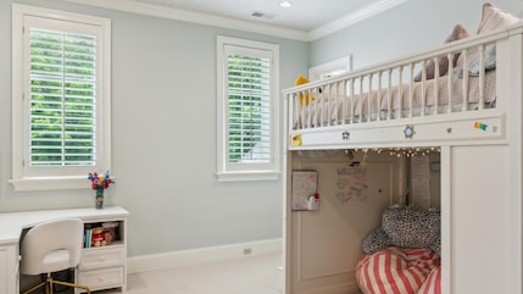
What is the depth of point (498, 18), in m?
2.260
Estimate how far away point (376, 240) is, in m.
3.602
